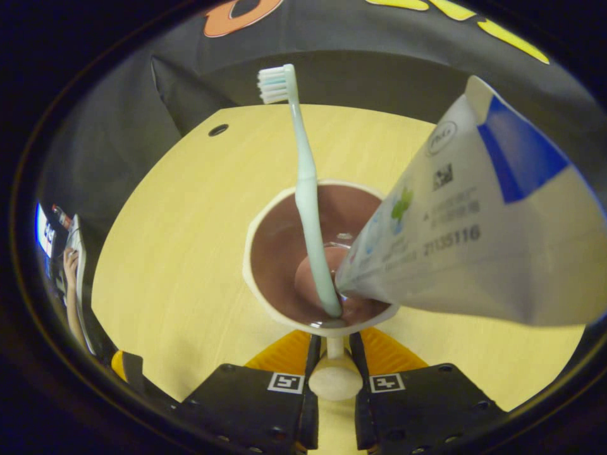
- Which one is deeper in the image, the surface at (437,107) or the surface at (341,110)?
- The surface at (341,110)
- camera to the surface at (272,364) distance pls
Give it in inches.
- Around 3.0 in
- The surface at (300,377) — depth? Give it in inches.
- Around 2.5 in
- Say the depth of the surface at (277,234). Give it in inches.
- Around 4.1 in
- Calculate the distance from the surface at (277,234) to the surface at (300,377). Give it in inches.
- Around 3.1 in
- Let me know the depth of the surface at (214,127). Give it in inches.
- Around 14.5 in
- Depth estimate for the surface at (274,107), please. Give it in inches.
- Around 14.3 in
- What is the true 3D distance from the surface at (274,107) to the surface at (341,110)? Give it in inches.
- Around 5.7 in
